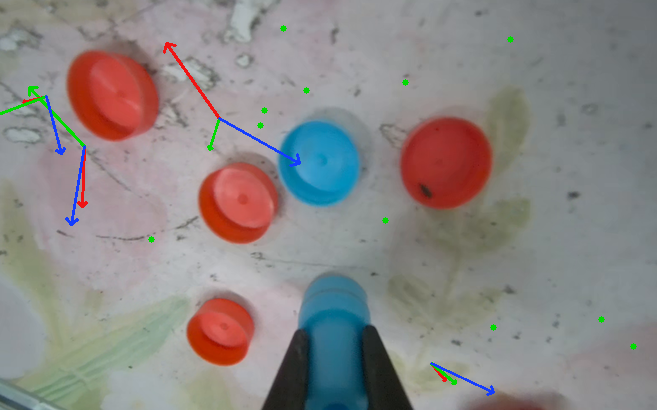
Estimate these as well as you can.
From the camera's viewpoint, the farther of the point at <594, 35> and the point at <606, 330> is the point at <606, 330>.
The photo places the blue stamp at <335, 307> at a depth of 10 centimetres.
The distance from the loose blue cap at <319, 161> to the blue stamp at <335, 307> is 5 centimetres.
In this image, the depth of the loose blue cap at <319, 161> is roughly 9 centimetres.
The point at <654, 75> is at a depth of 8 centimetres.
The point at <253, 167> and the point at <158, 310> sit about 8 centimetres from each other.
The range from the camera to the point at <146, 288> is 13 centimetres.
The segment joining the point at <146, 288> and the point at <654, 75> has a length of 19 centimetres.
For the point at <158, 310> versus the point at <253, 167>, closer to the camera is the point at <253, 167>.
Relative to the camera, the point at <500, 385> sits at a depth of 12 centimetres.
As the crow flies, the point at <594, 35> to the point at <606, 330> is 10 centimetres.
